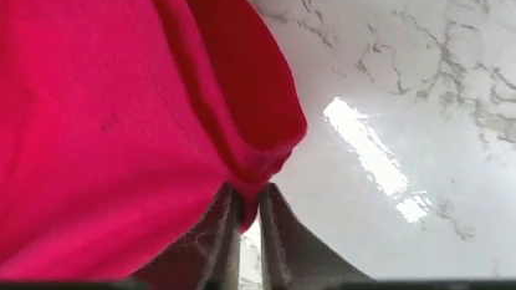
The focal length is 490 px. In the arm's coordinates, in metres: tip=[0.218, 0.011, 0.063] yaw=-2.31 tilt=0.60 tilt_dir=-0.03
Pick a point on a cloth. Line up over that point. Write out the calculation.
Cloth: at (71, 80)
Spot straight below the gripper: (286, 146)
Error right in the picture: about -0.106 m
Error up in the picture: about 0.009 m
Picture right, in the arm's axes = (cos(yaw), sin(yaw)) = (cos(-2.31), sin(-2.31)) = (-0.674, -0.739)
Picture up, in the arm's axes = (-sin(yaw), cos(yaw)) = (0.739, -0.674)
Move = error right * picture right + error up * picture up = -0.106 * (-0.674, -0.739) + 0.009 * (0.739, -0.674) = (0.078, 0.072) m
Target = tip + move = (0.218, 0.011) + (0.078, 0.072) = (0.296, 0.083) m
Distance to move = sqrt(0.078^2 + 0.072^2) = 0.106 m
Lined up before moving (within 0.02 m)? 0.106 >= 0.02, so no
